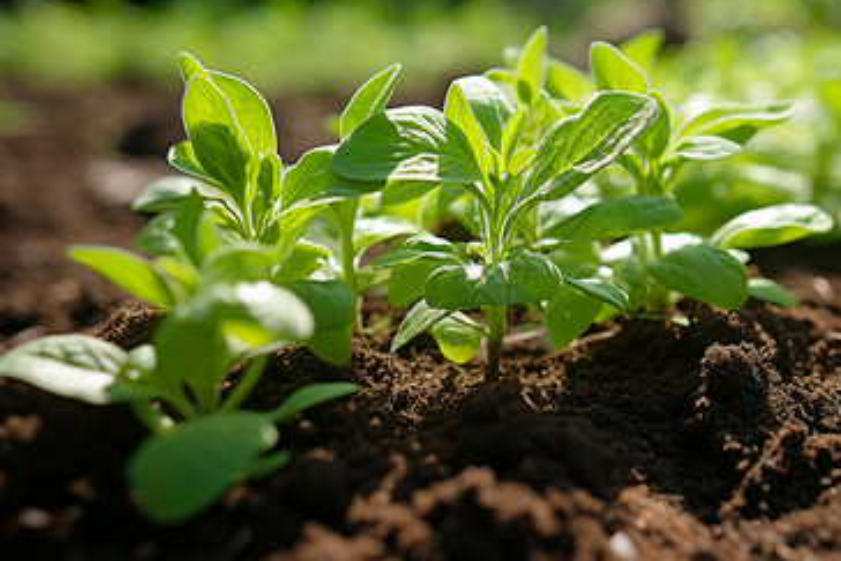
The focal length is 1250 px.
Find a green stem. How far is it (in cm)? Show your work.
Location: (350, 250)
Endpoints: (345, 202), (356, 331)
Apparent size = sqrt((356 - 345)**2 + (331 - 202)**2) = 129 px
Actual size ~ 4.6 cm
Distance = focal length * actual size / apparent size = 1250 * 4.6 / 129 = 44.6 cm
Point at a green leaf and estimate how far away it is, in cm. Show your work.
Location: (197, 462)
Endpoints: (137, 497), (271, 423)
Apparent size = sqrt((271 - 137)**2 + (497 - 423)**2) = 153 px
Actual size ~ 4.2 cm
Distance = focal length * actual size / apparent size = 1250 * 4.2 / 153 = 34.3 cm
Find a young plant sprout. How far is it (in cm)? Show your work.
Location: (497, 197)
Endpoints: (396, 347), (539, 84)
Apparent size = sqrt((539 - 396)**2 + (347 - 84)**2) = 299 px
Actual size ~ 10.1 cm
Distance = focal length * actual size / apparent size = 1250 * 10.1 / 299 = 42.2 cm
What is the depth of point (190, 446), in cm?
35.0
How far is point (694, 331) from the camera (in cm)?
48.6
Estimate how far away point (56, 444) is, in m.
0.379
